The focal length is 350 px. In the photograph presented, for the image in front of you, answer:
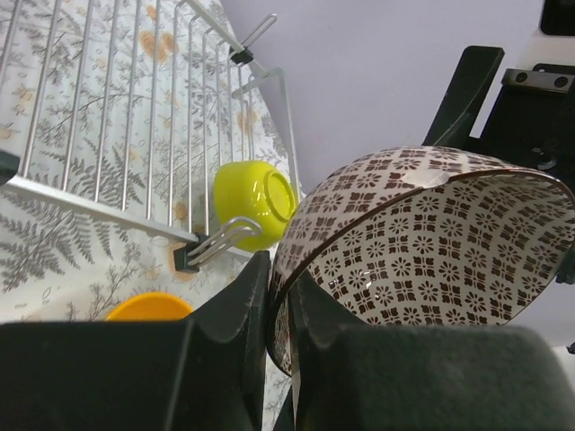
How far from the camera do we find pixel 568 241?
0.130 meters

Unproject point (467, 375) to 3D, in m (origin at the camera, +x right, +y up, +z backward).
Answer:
(0.017, -0.014, -0.031)

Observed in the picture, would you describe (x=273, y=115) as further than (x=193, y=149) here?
Yes

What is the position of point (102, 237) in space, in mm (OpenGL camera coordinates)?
(-152, -16, -301)

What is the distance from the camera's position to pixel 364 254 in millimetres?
180

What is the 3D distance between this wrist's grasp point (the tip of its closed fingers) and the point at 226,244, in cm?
15.5

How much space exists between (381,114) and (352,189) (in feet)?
1.896

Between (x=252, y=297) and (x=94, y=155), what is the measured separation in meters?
0.284

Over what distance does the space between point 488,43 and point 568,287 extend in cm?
39.8

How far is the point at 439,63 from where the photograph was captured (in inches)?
22.57

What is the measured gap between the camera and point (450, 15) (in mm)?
545

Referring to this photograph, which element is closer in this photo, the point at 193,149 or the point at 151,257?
the point at 151,257

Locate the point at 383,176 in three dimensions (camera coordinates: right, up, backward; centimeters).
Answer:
(3.0, 1.2, -10.4)

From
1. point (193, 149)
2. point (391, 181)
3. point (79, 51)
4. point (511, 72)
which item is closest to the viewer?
point (391, 181)

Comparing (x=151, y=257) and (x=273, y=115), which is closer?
(x=151, y=257)

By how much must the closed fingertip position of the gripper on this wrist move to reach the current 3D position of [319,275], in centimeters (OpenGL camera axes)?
(2.0, -0.9, -2.3)

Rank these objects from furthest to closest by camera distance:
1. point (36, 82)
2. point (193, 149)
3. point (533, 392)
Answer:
point (193, 149) → point (36, 82) → point (533, 392)

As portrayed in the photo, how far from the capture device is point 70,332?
33 mm

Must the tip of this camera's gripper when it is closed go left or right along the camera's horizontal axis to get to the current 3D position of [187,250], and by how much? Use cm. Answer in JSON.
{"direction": "left", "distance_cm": 7.9}

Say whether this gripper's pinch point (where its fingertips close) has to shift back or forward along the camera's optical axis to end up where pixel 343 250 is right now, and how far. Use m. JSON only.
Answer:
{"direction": "forward", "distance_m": 0.028}

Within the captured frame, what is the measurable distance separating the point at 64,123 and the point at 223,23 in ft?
1.319

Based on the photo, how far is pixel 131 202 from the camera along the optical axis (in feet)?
1.104

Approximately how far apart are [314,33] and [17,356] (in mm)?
682

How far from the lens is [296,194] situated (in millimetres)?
437

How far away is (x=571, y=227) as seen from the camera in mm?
126

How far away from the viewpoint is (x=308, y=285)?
103 millimetres
